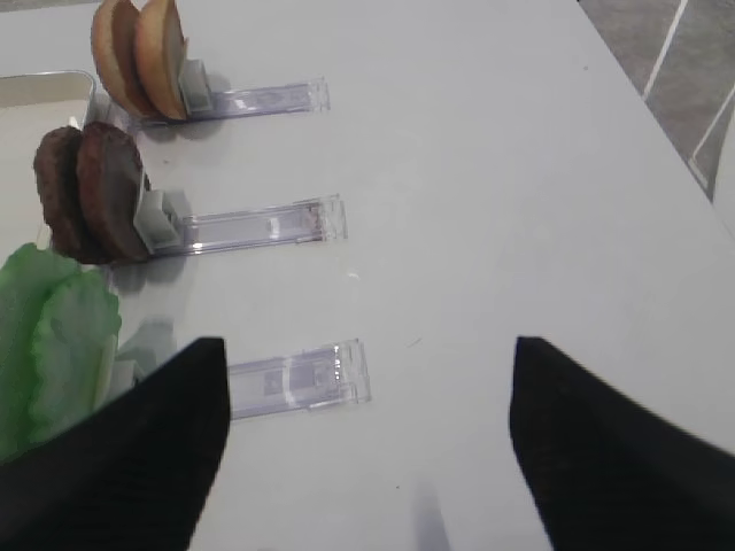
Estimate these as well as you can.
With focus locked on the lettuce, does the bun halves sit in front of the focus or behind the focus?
Behind the focus

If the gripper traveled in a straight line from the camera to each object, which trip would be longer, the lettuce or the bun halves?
The bun halves

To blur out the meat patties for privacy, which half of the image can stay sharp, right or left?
Right

